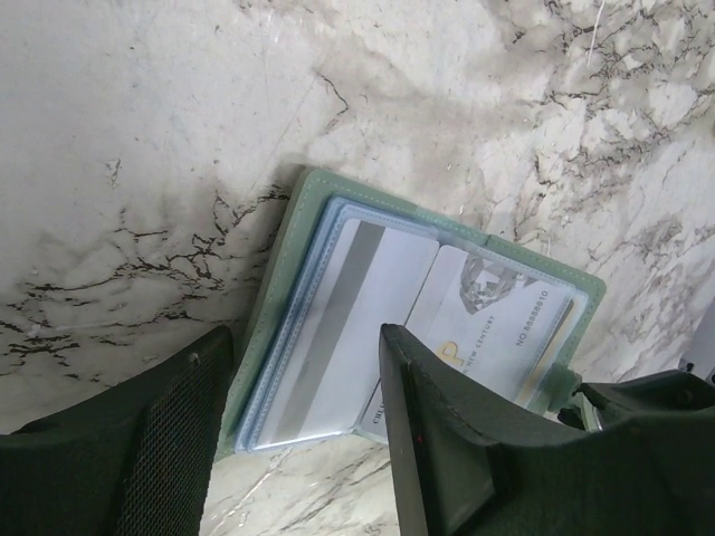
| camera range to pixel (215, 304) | 14.1 cm |
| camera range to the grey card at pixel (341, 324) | 17.1 cm |
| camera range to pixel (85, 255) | 11.1 cm |
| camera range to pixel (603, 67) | 23.3 cm |
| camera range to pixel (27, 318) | 10.7 cm |
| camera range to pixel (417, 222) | 17.8 cm |
